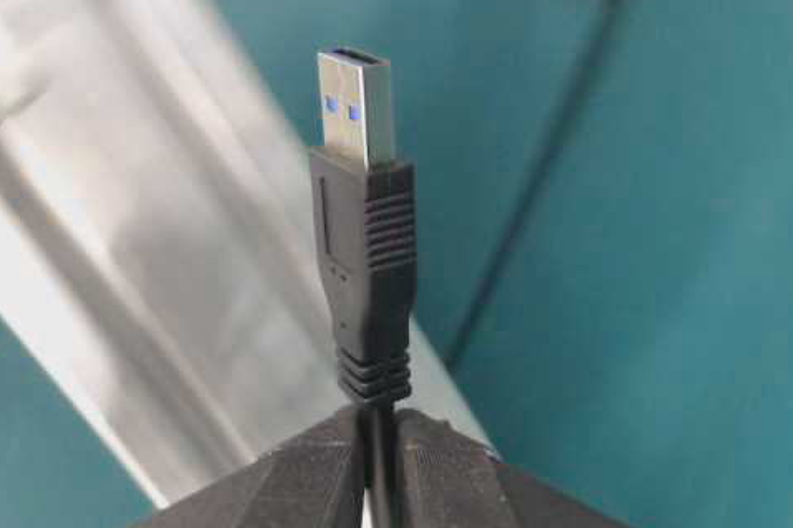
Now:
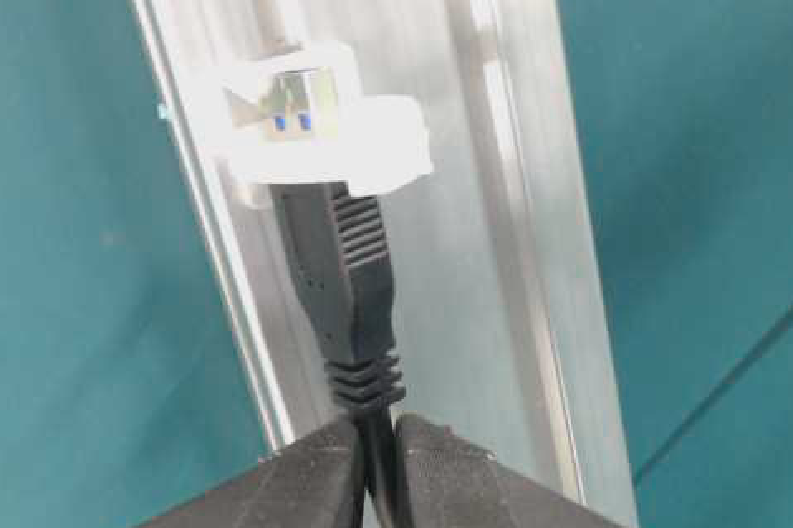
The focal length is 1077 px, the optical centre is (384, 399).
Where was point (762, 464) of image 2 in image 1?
[592, 283]
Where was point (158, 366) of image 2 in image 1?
out of view
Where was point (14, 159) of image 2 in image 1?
out of view
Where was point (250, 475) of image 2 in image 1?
on the gripper
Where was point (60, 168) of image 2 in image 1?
out of view
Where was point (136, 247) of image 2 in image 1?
out of view
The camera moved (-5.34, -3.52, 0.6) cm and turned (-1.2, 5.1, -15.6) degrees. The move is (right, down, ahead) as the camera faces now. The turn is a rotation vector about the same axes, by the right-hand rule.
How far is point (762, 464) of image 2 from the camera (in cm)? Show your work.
In image 1: (592, 283)
Lens distortion: small
Corrected for the turn = (592, 283) rotated by (1.2, -5.1, 15.6) degrees = (522, 309)
Disparity in x = 522 - 762 = -240 px
Pixels from centre = 522 - 384 = 138 px
Depth = (focal length * move right - pixels from centre * move ahead) / disparity = (1077 * (-5.34) - 138 * 0.6) / (-240) = (-5751.18 - 82.8) / (-240) = -5833.98 / (-240) = 24.3 cm
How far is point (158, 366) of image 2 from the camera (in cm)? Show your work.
In image 1: out of view, so can't triangulate
Estimated depth ≈ 19.2 cm
